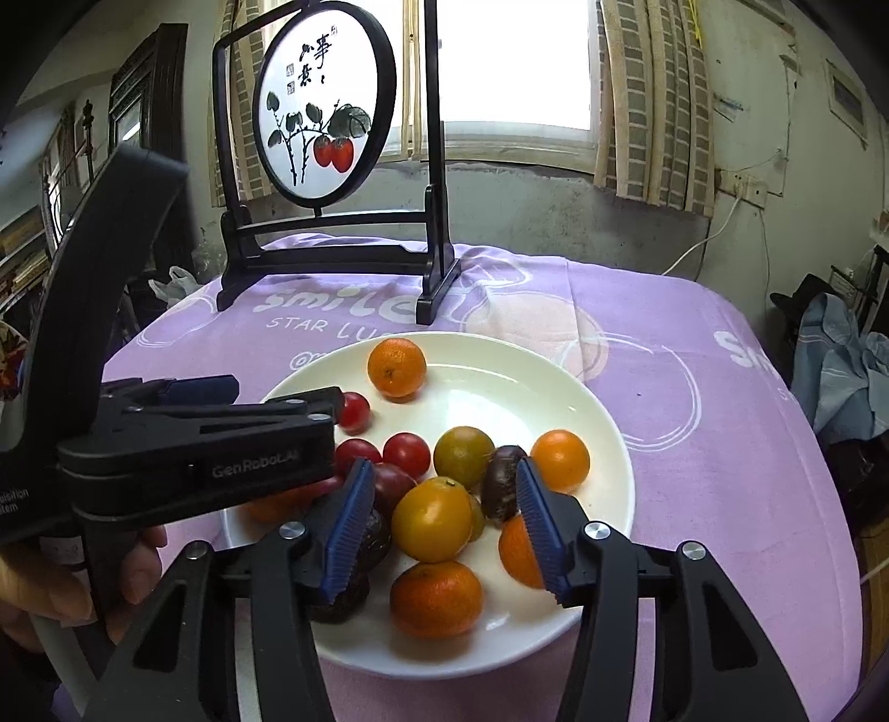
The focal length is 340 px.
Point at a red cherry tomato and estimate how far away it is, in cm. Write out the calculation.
Pixel: (405, 450)
Endpoints: (387, 440), (429, 465)
Size in pixels = √((429 - 387)² + (465 - 440)²) = 49 px
Physical size ≈ 3.0 cm
Distance from the camera = focal length · physical size / size in pixels = 340 · 3.0 / 49 = 20.8 cm
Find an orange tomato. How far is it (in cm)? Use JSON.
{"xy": [560, 455], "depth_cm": 18.6}
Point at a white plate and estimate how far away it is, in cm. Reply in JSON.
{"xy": [489, 384], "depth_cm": 27.3}
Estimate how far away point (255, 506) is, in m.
0.16
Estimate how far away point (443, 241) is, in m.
0.39
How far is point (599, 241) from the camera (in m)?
0.89
